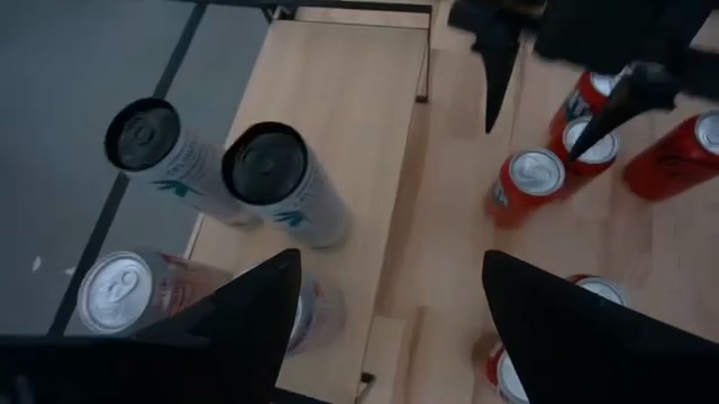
Q: Alignment to the silver canned beverage at (155, 150), two components please: lateral and vertical. Answer in millimeters. Reply in plain English.
A: 144 mm to the left and 9 mm up in the gripper frame.
Q: Alignment to the silver-topped can at (140, 285), two components please: lateral and vertical. Answer in millimeters. Reply in plain English.
A: 157 mm to the left and 76 mm down in the gripper frame.
Q: Along the tool's pointing axis, how far past the tip is the silver-topped can at (140, 285)? Answer in millimeters. Tell me briefly.
A: Roughly 110 mm ahead of the tips.
Q: Still short of the red-and-silver can at (677, 163) after the jaws advance 170 mm straight ahead?
A: Yes
Q: Is the target, the red-and-silver can at (677, 163), left or right of where the fingers are? Tell me briefly.
A: From what I can see, right.
Q: Is the silver canned beverage at (155, 150) still farther away than 200 mm along the line the tool tip is pointing?
A: No
